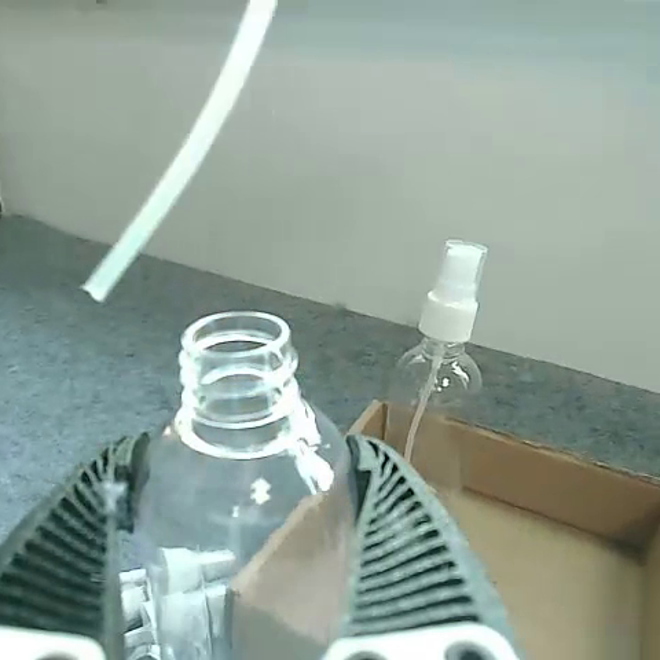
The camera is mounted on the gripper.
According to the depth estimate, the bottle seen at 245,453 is 10.1 cm from the camera.
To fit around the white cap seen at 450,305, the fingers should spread 1.8 cm.
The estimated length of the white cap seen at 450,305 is 4.3 cm.
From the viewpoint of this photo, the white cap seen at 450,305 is 26.6 cm away.
